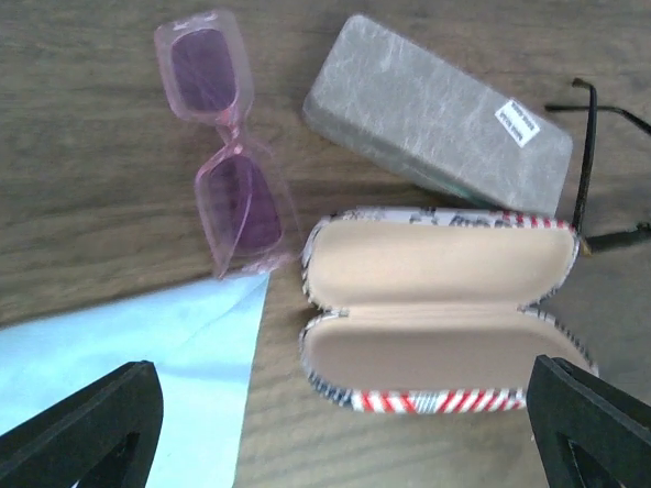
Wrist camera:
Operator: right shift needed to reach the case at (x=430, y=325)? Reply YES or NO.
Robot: YES
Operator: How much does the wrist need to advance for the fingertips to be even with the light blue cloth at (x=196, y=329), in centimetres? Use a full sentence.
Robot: The remaining forward travel before the fingers are even with the light blue cloth at (x=196, y=329) is 10.9 centimetres.
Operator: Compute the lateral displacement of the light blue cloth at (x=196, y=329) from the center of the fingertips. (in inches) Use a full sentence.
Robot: The side-to-side move that centers the gripper on the light blue cloth at (x=196, y=329) is 3.0 inches to the left.
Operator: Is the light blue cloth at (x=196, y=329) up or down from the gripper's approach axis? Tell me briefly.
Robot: The gripper should go down.
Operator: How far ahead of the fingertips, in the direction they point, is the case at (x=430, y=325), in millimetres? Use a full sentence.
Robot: Depth-wise, along the approach, the case at (x=430, y=325) lies in front of the fingers by 134 millimetres.
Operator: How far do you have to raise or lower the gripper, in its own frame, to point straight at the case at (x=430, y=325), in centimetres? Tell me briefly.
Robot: Go 8.8 centimetres down.
